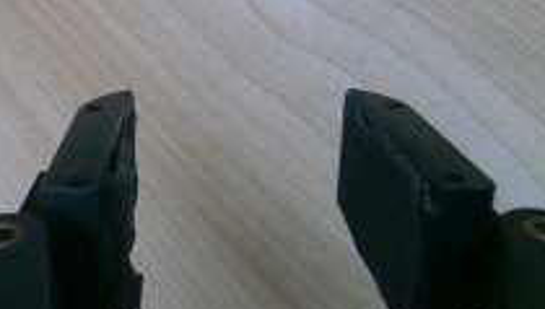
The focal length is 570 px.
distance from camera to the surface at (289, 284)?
Looks like 14.8 cm.
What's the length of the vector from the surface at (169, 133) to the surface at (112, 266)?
Best guess: 8.1 cm.
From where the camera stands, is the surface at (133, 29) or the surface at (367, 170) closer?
That would be the surface at (367, 170).
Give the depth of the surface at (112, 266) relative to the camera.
Roughly 7.7 cm.
